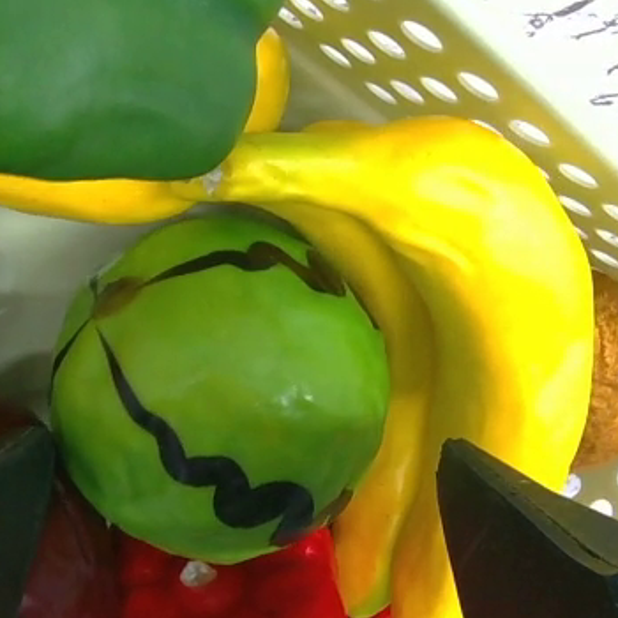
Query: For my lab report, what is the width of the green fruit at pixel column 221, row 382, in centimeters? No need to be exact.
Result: 7 cm
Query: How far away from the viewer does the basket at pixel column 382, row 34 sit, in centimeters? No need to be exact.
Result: 13 cm
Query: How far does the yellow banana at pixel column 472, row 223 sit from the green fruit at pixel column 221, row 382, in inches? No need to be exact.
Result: 2 in
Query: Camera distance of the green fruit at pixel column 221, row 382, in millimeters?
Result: 131 mm
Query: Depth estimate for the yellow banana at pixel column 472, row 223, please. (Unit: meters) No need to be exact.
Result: 0.13 m
